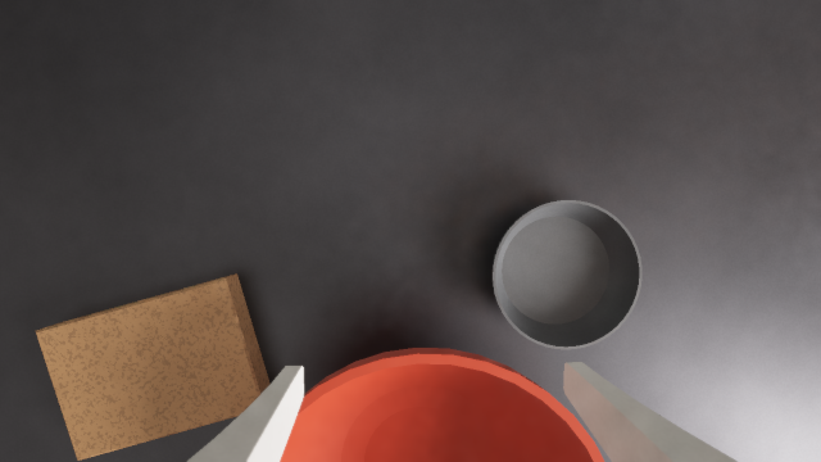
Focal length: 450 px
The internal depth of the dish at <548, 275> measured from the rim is 0.5 inches.
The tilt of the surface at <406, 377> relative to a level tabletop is 43 degrees.
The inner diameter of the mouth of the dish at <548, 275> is 2.1 inches.
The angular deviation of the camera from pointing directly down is 3 degrees.
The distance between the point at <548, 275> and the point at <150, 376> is 6.2 inches.
